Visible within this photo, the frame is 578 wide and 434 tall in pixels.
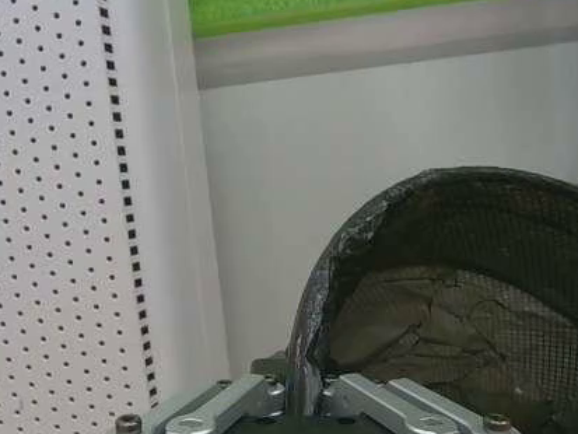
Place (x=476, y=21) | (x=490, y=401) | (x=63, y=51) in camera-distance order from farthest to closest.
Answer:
1. (x=476, y=21)
2. (x=63, y=51)
3. (x=490, y=401)

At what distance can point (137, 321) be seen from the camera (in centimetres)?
45.5

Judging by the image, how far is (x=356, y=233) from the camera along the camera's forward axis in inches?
8.32

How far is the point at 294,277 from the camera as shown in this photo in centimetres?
96.6

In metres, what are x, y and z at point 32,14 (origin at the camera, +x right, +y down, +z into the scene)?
(-0.205, -0.161, 0.437)

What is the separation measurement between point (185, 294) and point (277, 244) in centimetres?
46.1

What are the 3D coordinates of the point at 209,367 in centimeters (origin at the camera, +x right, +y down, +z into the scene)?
(-8.5, 16.1, 57.8)

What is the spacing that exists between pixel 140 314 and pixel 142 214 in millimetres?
87

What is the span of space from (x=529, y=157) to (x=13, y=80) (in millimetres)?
788

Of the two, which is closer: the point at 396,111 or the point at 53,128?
the point at 53,128

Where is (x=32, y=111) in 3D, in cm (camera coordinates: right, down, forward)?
(-20.9, -8.6, 44.2)

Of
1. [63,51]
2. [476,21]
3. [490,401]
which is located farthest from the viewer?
[476,21]

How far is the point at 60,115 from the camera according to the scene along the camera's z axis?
17.41 inches

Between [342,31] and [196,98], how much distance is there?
0.348m

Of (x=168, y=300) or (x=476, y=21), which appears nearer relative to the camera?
(x=168, y=300)

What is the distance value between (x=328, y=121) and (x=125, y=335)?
0.588 meters

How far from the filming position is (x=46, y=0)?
43.6cm

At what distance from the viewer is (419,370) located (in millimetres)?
285

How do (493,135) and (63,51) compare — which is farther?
(493,135)

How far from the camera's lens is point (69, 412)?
1.512 feet

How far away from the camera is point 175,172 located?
1.706 feet

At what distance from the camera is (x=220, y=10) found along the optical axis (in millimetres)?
934

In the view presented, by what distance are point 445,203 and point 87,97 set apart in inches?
12.22
